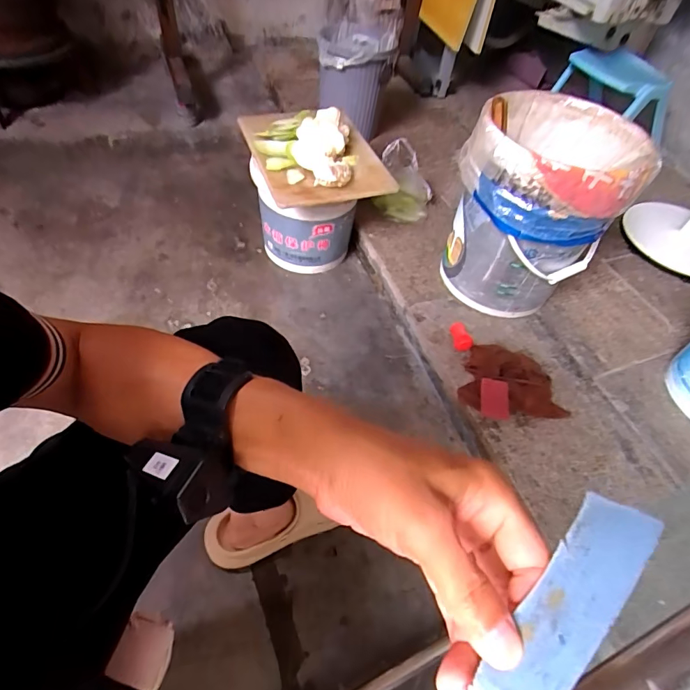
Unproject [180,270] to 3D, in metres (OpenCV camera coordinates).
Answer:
(-0.416, -0.188, 1.070)

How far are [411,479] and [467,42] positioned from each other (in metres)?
1.868

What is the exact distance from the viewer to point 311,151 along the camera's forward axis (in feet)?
3.053

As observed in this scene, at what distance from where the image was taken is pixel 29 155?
124.0cm

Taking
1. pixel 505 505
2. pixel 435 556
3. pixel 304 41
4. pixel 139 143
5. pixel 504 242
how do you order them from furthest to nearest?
1. pixel 304 41
2. pixel 139 143
3. pixel 504 242
4. pixel 505 505
5. pixel 435 556

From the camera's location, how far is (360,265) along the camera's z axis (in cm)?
115.3

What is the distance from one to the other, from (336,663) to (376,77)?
1.422m

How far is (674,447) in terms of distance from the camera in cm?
82.6

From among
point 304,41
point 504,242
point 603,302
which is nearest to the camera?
point 504,242

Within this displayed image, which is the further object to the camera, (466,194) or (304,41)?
(304,41)

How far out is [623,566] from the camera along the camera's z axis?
161mm

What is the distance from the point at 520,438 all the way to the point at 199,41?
2.111 meters

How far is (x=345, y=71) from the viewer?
1284mm

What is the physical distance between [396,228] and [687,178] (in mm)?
1161

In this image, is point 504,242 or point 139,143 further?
point 139,143

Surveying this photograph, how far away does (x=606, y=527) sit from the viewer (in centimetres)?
17.5

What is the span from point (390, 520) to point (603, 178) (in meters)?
0.741

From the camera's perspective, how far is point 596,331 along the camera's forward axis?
0.992 m

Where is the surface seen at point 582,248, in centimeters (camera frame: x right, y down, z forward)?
(48.9, -19.9, 87.3)

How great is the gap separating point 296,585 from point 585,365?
28.91 inches

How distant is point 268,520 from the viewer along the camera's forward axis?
25.46 inches

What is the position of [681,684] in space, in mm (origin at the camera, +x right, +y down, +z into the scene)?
(155, 157, 195)
